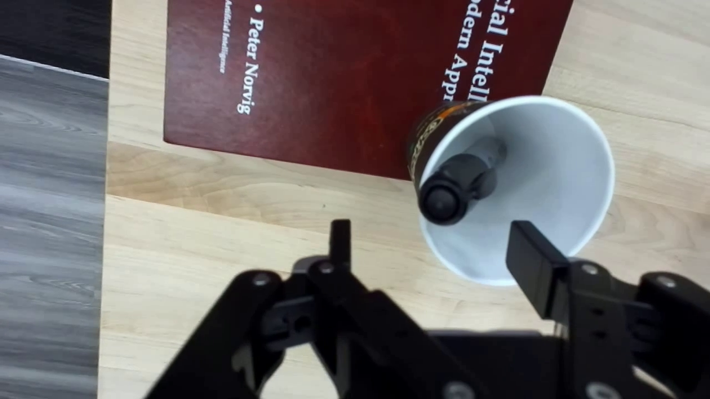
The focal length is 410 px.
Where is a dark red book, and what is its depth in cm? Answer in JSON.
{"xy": [307, 79], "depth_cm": 25.7}
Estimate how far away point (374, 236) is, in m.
0.34
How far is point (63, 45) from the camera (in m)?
1.03
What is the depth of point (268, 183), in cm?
31.8
